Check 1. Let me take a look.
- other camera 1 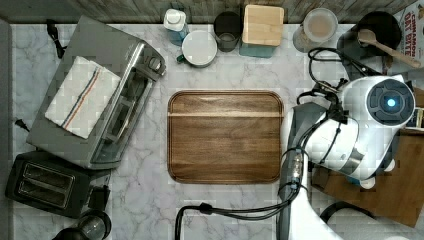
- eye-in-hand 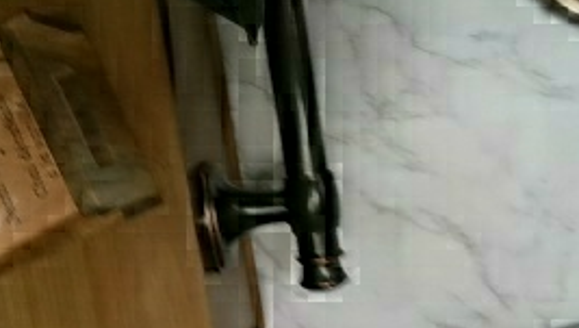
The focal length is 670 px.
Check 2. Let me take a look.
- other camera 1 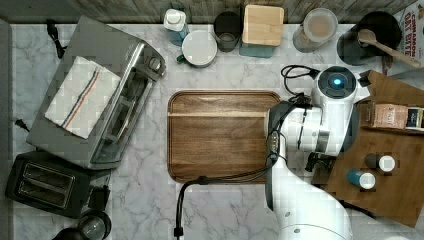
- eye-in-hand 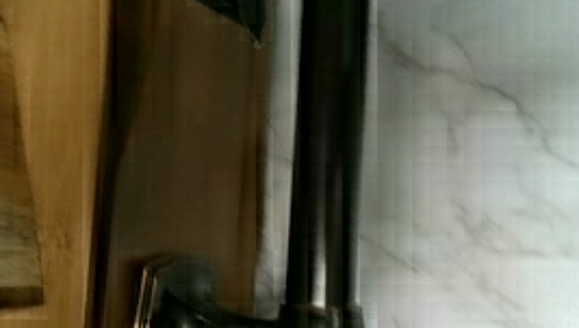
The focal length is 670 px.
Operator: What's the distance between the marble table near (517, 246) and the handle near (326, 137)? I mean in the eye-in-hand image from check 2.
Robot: around 4.2 in
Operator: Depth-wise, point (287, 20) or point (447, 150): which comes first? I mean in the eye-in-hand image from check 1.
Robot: point (287, 20)
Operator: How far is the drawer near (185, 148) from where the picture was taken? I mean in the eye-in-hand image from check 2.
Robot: around 8.7 in
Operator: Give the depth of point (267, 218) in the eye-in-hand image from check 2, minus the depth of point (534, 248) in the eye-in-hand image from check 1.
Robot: -4.2 in
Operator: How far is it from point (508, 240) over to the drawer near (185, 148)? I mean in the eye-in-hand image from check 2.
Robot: around 5.1 in
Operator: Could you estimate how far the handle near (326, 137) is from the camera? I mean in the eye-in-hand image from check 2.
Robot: around 7.8 in
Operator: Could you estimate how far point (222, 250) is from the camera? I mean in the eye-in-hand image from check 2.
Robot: around 9.9 in
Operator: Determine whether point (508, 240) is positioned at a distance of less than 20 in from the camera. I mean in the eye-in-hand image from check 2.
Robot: yes
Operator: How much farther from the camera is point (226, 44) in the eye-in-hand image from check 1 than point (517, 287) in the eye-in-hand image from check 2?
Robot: 5.7 in
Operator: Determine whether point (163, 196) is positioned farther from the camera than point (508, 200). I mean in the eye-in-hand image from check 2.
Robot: no
